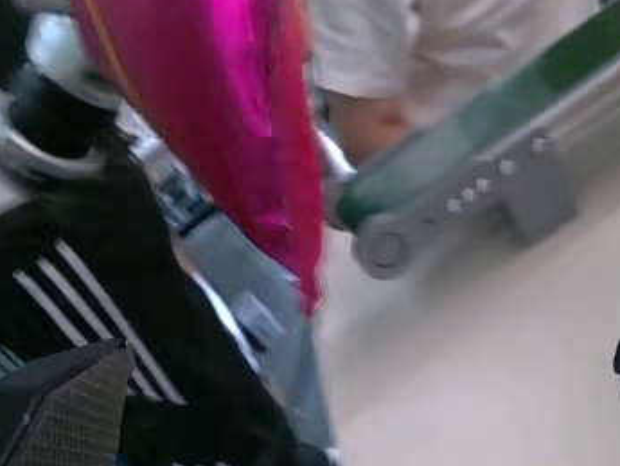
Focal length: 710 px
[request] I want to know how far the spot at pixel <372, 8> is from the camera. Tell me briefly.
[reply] Its depth is about 834mm.
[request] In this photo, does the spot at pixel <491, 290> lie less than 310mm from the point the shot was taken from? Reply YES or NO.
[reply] NO
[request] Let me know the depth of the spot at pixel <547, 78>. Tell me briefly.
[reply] About 476mm.
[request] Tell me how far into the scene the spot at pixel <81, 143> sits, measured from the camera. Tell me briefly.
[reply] Maybe 415mm.
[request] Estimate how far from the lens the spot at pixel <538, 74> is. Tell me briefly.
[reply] Roughly 488mm from the viewpoint.
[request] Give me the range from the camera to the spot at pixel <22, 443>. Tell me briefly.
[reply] Looks like 67mm.
